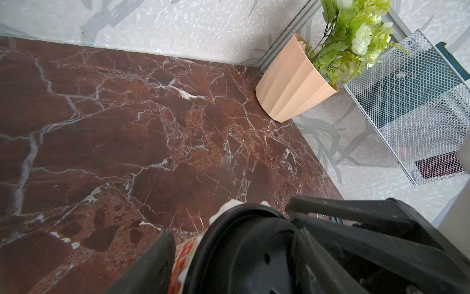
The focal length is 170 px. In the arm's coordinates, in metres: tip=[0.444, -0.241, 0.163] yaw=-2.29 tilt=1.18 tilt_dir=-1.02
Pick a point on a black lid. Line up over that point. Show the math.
Black lid: at (253, 244)
Going straight down, the gripper lands at: (234, 239)
Gap right in the picture ≈ -0.002 m
Gap up in the picture ≈ -0.005 m
Picture right, in the arm's axes = (cos(yaw), sin(yaw)) = (cos(-2.29), sin(-2.29)) = (-0.659, -0.752)
Picture up, in the arm's axes = (-sin(yaw), cos(yaw)) = (0.752, -0.659)
Move = gap right × picture right + gap up × picture up = -0.002 × (-0.659, -0.752) + (-0.005) × (0.752, -0.659) = (-0.002, 0.005) m
New position = tip + move = (0.444, -0.241) + (-0.002, 0.005) = (0.442, -0.236) m
Length of the move = √((-0.002)² + 0.005²) = 0.005 m
Lined up already (within 0.02 m)? 0.005 < 0.02, so yes
